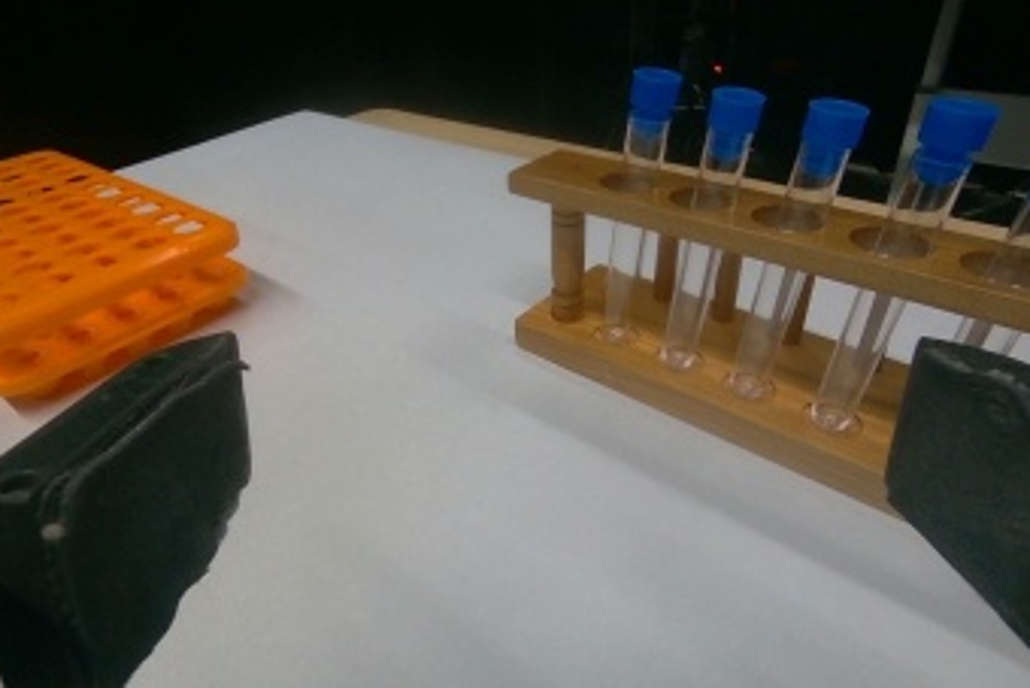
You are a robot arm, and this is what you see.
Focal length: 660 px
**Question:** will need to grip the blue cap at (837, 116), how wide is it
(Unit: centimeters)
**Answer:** roughly 1.5 cm

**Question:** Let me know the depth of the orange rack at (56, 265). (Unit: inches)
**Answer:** Maybe 12.0 in.

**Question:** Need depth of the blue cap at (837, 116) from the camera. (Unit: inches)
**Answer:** About 7.3 in.

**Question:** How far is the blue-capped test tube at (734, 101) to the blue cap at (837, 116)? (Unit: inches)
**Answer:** It's about 1.2 in.

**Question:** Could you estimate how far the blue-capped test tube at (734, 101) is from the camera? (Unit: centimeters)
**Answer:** About 20.4 cm.

